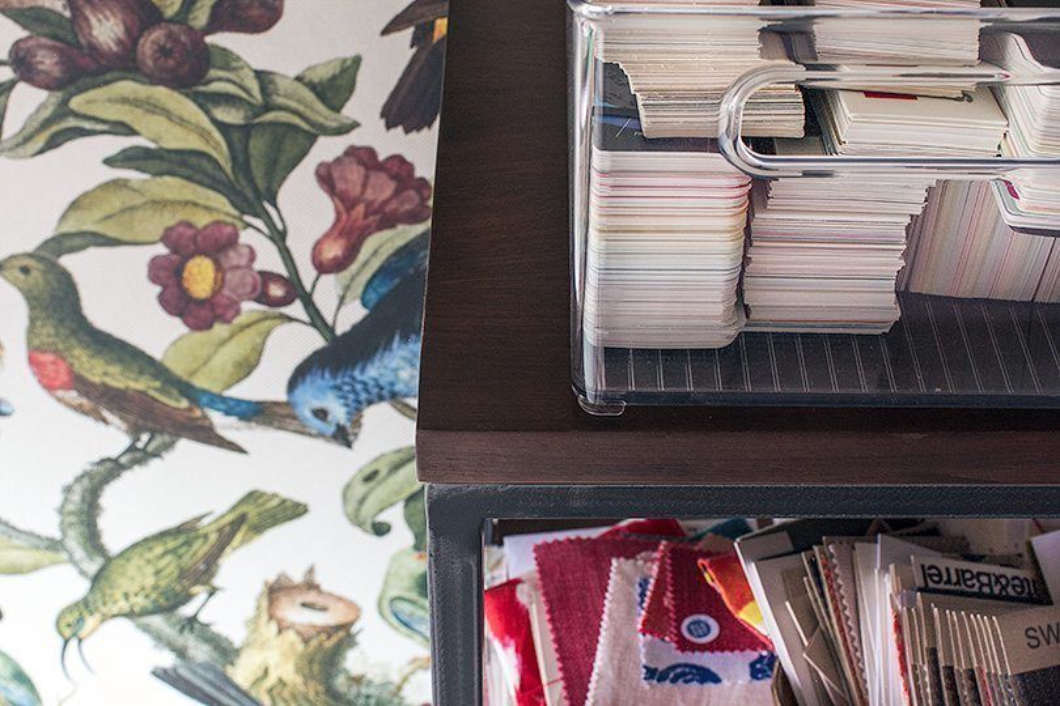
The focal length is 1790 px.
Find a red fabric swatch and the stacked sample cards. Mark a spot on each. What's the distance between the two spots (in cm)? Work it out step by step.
Red fabric swatch: pixel (700, 607), depth: about 101.5 cm
Stacked sample cards: pixel (662, 243), depth: about 74.2 cm
Gap across the image: about 19.5 cm
Depth gap = 101.5 - 74.2 = 27.3 cm
Distance = sqrt(gap across the image^2 + depth gap^2) = sqrt(19.5^2 + 27.3^2) = 33.5 cm
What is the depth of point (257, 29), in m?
1.044
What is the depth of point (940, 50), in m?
0.709
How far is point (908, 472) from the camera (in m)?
0.754
